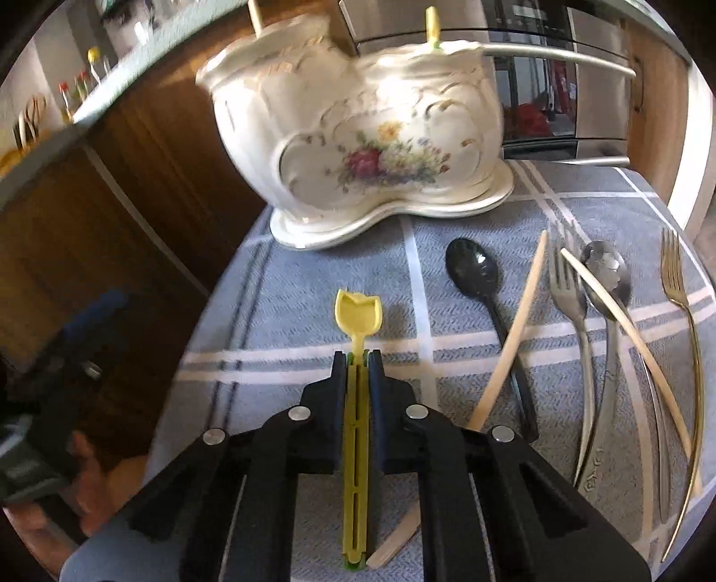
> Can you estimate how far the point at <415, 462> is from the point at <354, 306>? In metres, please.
0.083
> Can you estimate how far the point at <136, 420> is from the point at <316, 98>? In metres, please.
0.553
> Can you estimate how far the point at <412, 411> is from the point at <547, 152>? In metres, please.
0.556
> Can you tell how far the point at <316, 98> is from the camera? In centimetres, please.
11.0
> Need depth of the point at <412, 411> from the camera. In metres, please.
0.079
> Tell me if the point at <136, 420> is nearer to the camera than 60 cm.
Yes.
